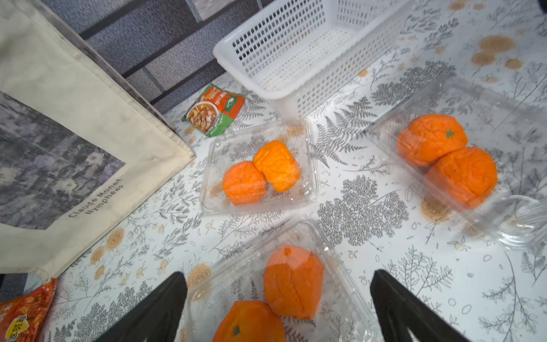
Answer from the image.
Q: How far must I translate sideways so my jaws align with the container located at x=344, y=321 (centimeters)? Round it.
A: 7 right
Q: Tell me whether the jaws would still fall short of the container located at x=344, y=321 once pushed 10 cm along their axis. True or false?
A: False
Q: Determine, in the wrist camera frame, whether the TCP must shift up or down to point straight at the container located at x=344, y=321.
A: down
